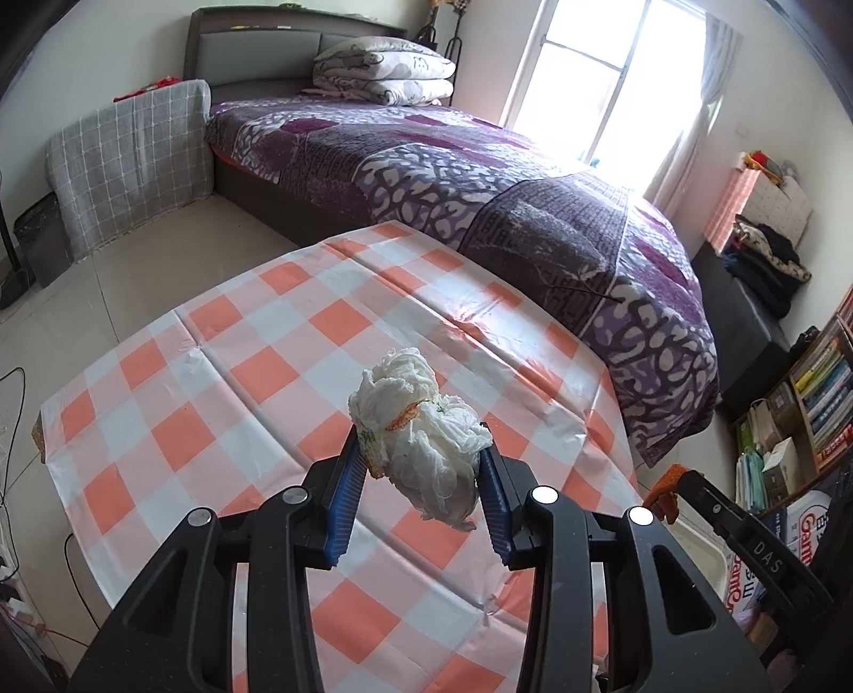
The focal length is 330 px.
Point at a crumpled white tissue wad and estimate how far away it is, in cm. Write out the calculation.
Pixel: (421, 426)
Edges: (387, 479), (468, 404)
Span in pixels = sqrt((468 - 387)^2 + (479 - 404)^2) = 110 px
Real span ≈ 4.0 cm
Distance = focal length * real span / span in pixels = 330 * 4.0 / 110 = 12.0 cm
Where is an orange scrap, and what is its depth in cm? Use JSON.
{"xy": [669, 480], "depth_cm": 15.3}
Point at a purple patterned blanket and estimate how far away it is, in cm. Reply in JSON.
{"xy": [480, 176], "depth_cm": 60.4}
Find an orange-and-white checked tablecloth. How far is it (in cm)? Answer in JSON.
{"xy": [240, 373], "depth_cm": 30.6}
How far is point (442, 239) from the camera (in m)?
0.581
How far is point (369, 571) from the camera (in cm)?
21.9
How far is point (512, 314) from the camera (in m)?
0.463
